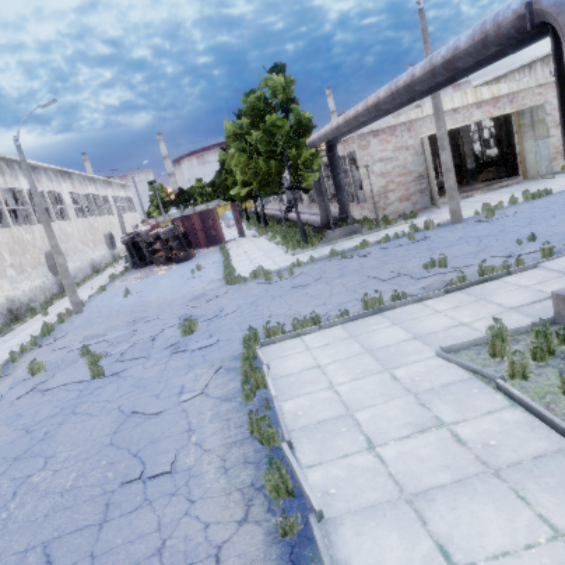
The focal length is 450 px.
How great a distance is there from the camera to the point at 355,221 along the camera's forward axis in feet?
89.6

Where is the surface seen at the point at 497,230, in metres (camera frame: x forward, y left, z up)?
(16.60, -7.60, 1.86)

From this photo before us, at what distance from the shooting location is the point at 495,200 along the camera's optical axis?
23042mm

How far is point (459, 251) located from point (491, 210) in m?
5.04

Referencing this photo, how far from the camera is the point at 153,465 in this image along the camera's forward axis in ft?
21.9

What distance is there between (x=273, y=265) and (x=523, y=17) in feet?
50.0

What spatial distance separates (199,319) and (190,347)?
9.40ft

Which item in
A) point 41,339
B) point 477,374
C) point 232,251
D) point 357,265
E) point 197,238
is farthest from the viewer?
point 197,238

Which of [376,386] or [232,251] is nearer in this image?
[376,386]

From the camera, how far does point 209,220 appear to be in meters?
37.6

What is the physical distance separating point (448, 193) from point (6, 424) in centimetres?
1786

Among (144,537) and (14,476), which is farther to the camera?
(14,476)

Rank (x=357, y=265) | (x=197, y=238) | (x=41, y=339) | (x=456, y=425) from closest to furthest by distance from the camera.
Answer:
(x=456, y=425) < (x=357, y=265) < (x=41, y=339) < (x=197, y=238)

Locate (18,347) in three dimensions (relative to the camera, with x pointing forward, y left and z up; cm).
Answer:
(1787, 1101, -272)

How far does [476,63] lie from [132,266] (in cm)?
3305

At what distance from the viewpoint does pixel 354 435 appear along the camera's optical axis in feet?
20.7

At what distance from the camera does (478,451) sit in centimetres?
542

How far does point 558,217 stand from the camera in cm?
1608

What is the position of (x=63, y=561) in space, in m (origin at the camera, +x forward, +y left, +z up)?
(5.13, 2.63, -3.34)

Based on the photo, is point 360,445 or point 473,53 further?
point 473,53

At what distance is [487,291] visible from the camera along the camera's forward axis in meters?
10.7

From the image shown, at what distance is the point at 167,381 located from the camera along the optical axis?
10052mm

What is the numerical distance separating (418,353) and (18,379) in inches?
458
